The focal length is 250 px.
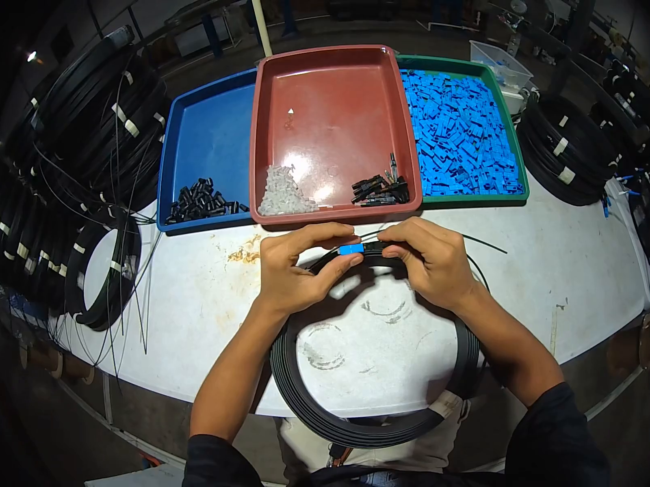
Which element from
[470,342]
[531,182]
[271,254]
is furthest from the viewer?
[531,182]

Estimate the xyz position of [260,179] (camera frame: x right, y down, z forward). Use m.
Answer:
(-0.109, -0.106, 0.398)

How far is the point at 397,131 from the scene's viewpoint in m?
0.39

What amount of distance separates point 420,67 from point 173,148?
0.55m

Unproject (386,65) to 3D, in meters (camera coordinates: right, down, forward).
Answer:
(0.110, -0.345, 0.380)

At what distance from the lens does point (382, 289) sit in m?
0.34

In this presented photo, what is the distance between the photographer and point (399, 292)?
0.34 metres

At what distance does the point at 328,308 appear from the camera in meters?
0.34

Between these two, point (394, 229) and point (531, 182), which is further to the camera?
point (531, 182)

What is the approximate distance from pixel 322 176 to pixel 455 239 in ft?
0.86

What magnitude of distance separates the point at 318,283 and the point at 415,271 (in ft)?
0.34

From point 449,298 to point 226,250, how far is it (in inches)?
13.60

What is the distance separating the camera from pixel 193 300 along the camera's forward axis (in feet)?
1.22

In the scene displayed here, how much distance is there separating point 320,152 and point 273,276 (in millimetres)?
268

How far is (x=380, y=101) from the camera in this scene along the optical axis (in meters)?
0.41

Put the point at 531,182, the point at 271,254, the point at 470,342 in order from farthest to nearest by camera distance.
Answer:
the point at 531,182
the point at 470,342
the point at 271,254

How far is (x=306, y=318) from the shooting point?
1.103ft

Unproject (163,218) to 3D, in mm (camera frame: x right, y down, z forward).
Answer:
(-327, -50, 426)

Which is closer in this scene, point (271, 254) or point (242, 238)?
point (271, 254)

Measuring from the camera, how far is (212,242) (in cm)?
41.9

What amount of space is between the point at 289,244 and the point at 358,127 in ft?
0.97

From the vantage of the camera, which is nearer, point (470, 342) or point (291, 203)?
point (470, 342)

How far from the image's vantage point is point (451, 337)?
11.57 inches
